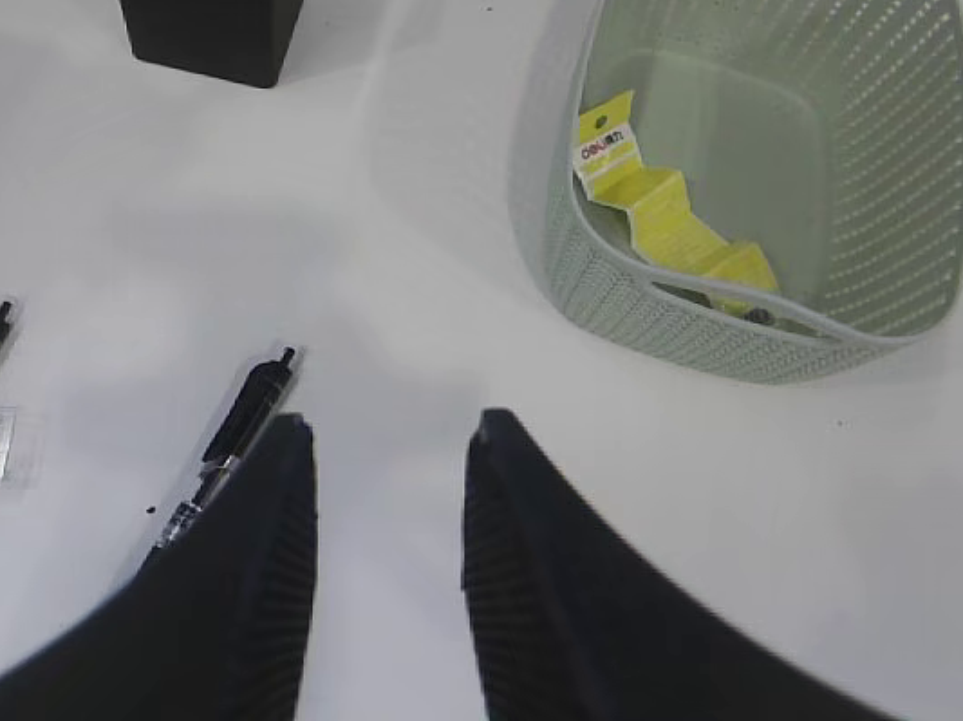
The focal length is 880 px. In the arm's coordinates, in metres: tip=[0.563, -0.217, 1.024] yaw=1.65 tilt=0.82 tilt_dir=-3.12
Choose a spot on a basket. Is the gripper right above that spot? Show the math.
Basket: at (795, 71)
Going straight down, the gripper lands at: (334, 554)
Offset right in the picture ≈ 0.235 m
Offset up in the picture ≈ 0.237 m
Picture right, in the arm's axes = (cos(yaw), sin(yaw)) = (cos(1.65), sin(1.65)) = (-0.079, 0.997)
Picture up, in the arm's axes = (-sin(yaw), cos(yaw)) = (-0.997, -0.079)
Move = offset right * picture right + offset up * picture up = 0.235 * (-0.079, 0.997) + 0.237 * (-0.997, -0.079) = (-0.255, 0.216) m
Goal = tip + move = (0.563, -0.217) + (-0.255, 0.216) = (0.308, -0.001) m
Distance to move = sqrt((-0.255)^2 + 0.216^2) = 0.334 m
Lined up (within 0.02 m)? 0.334 >= 0.02, so no
